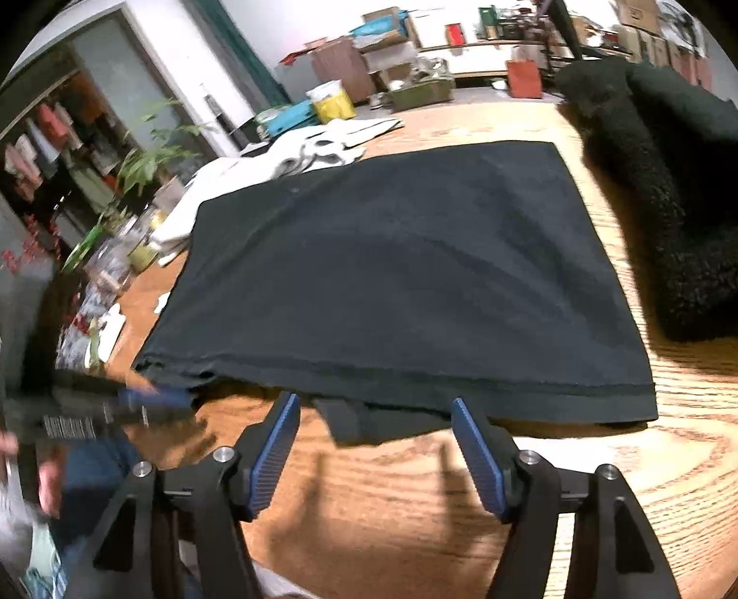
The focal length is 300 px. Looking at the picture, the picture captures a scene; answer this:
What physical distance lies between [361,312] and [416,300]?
3.5cm

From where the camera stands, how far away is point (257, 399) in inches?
7.44

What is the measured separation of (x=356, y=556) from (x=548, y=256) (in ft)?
0.651

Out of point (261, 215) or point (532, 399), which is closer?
point (532, 399)

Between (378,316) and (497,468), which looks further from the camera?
(378,316)

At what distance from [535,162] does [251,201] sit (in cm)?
31.9

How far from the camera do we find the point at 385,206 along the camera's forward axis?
0.787 feet

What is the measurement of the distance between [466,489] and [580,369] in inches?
3.10

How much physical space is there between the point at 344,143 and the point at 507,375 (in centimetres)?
37.2

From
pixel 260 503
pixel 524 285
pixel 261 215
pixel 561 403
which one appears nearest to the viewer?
pixel 260 503

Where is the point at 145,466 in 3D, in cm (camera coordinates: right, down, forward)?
(-6.9, 5.0, 6.0)

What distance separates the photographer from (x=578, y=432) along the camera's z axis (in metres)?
0.103

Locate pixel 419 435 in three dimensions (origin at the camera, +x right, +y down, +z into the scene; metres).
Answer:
(0.025, 0.067, 0.135)

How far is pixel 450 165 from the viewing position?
0.781ft

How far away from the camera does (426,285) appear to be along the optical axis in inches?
7.03

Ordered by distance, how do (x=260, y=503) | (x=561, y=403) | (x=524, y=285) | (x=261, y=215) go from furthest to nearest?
(x=261, y=215)
(x=524, y=285)
(x=561, y=403)
(x=260, y=503)

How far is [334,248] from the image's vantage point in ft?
0.751

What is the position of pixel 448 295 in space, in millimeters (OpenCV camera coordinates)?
(46, -3, 169)

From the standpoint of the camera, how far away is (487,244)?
0.594 ft

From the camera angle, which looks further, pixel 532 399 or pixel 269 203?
pixel 269 203

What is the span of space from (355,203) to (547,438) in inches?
9.20

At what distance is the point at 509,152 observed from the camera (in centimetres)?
22.4

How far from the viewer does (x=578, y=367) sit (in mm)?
115
